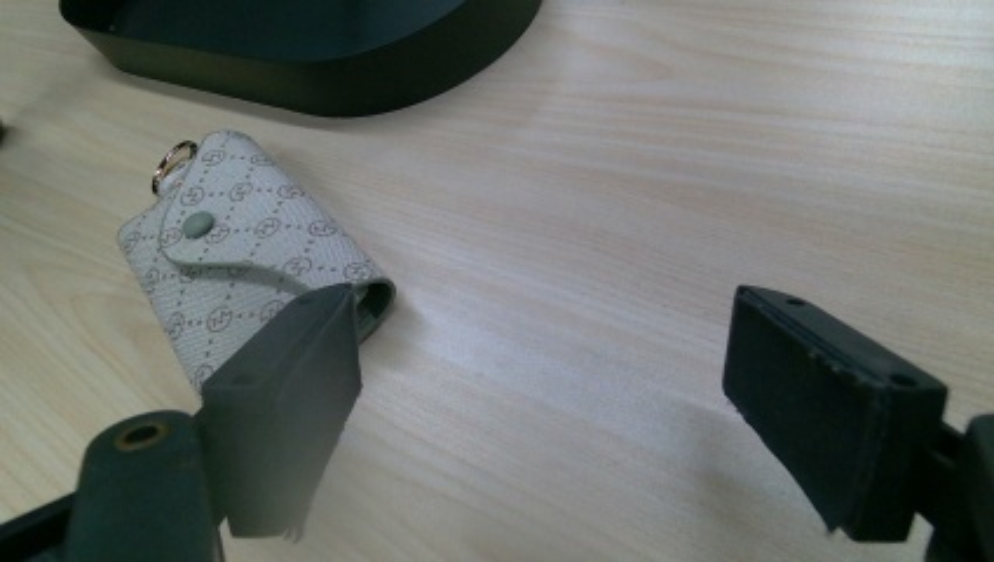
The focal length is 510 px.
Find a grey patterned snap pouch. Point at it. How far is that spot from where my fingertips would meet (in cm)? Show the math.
Where the fingertips would meet: at (536, 310), depth ≈ 11.2 cm
Grey patterned snap pouch: at (235, 244), depth ≈ 15.9 cm
Forward = object depth - fingertip depth = 15.9 - 11.2 = 4.7 cm
Right of the fingertips ≈ -9.1 cm
Down from the fingertips ≈ -1.8 cm
Straight-line distance = √(forward² + right² + down²) = √(4.7² + (-9.1)² + (-1.8)²) = 10.4 cm
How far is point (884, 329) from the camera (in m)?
0.13
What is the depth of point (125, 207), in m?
0.23
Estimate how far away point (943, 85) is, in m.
0.16
